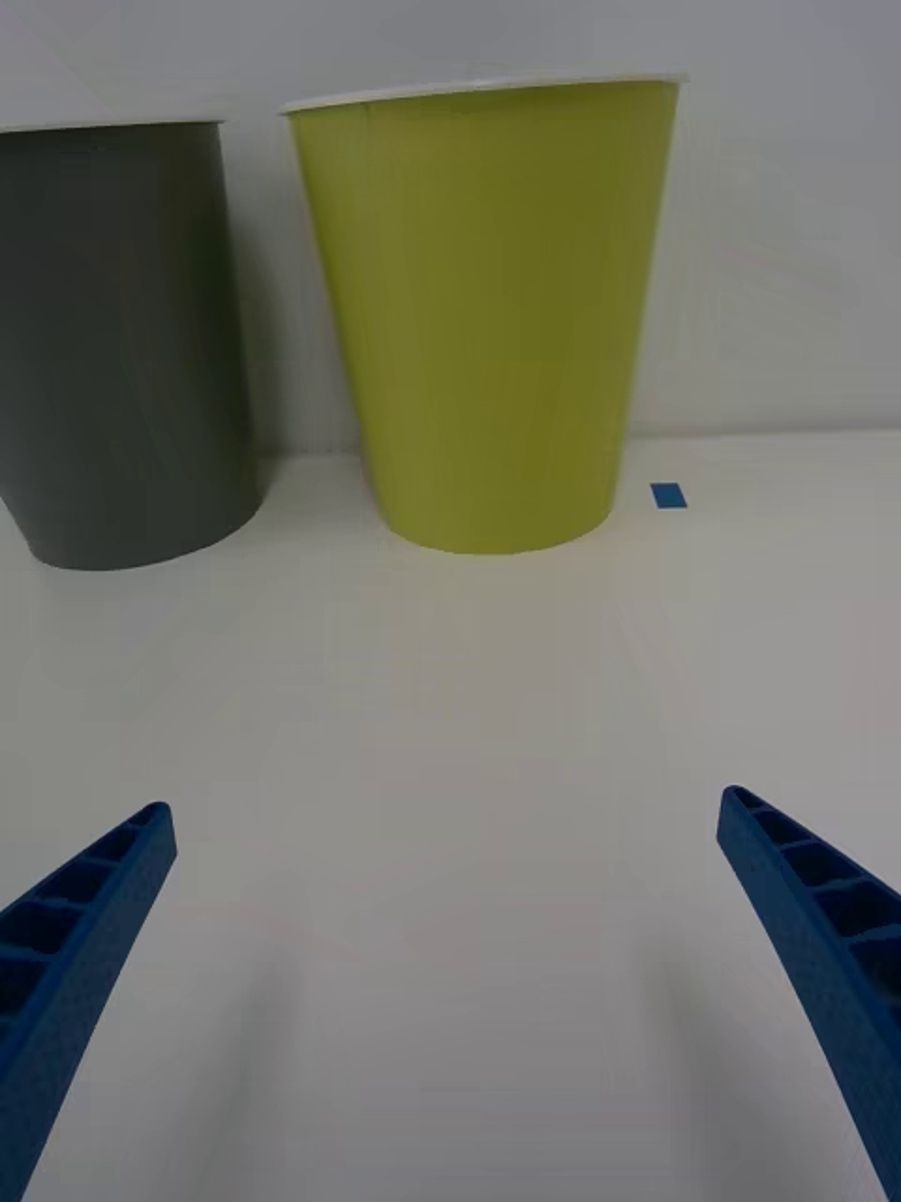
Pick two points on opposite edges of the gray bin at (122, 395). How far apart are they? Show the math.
Physical size ≈ 22.8 cm
Edge pixels: (110, 127), (133, 564)
Size in pixels = √((133 − 110)² + (564 − 127)²) = 438 px
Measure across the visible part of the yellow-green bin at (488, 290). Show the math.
Physical size ≈ 22.7 cm
Edge pixels: (481, 84), (499, 552)
Size in pixels = √((499 − 481)² + (552 − 84)²) = 468 px
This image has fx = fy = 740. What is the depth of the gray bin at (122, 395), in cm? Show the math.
Depth = focal length × physical size ÷ size in pixels = 740 × 22.8 ÷ 438 = 38.5 cm
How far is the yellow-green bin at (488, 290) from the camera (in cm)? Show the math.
Depth = focal length × physical size ÷ size in pixels = 740 × 22.7 ÷ 468 = 35.9 cm
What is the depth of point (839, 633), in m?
0.350
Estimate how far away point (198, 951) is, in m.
0.233
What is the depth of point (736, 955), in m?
0.221
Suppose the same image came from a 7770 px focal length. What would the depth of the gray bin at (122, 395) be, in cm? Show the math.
Depth = focal length × physical size ÷ size in pixels = 7770 × 22.8 ÷ 438 = 404.5 cm
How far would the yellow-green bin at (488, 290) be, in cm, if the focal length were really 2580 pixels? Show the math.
Depth = focal length × physical size ÷ size in pixels = 2580 × 22.7 ÷ 468 = 125.1 cm
